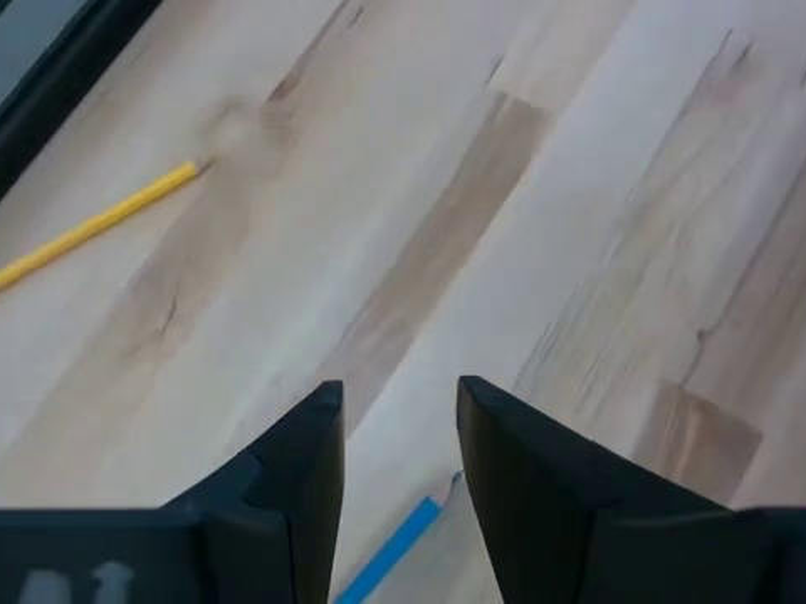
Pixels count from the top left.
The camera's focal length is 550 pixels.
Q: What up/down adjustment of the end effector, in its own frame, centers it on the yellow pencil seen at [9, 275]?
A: It's 0.8 inches down.
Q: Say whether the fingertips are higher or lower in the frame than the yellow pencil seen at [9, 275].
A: In the frame, the fingertips appear lower than the yellow pencil seen at [9, 275].
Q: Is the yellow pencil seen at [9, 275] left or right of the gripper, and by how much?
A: Close to 7.0 inches left.
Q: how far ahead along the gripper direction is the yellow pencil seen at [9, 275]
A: 6.3 inches along the approach axis.
